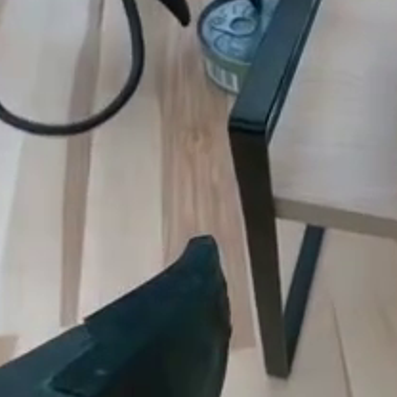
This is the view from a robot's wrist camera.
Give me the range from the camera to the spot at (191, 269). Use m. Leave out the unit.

0.098

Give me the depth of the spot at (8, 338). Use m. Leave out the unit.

0.345

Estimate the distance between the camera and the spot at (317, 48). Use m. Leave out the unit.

0.236

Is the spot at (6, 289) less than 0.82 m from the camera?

Yep.

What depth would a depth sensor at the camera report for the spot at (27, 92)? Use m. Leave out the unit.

0.460

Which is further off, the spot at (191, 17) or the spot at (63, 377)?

spot at (191, 17)

